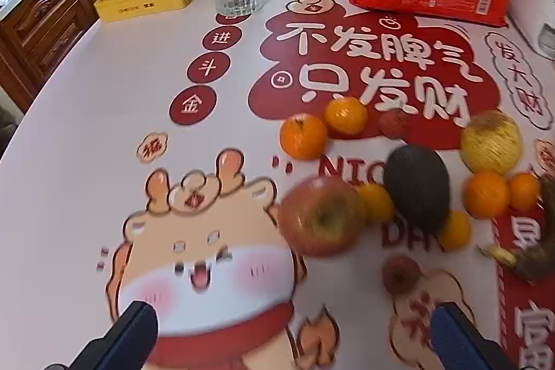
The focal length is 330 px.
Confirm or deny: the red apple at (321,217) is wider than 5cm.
Yep

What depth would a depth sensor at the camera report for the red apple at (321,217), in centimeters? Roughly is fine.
23cm

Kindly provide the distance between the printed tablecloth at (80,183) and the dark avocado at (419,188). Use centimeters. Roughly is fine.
34cm

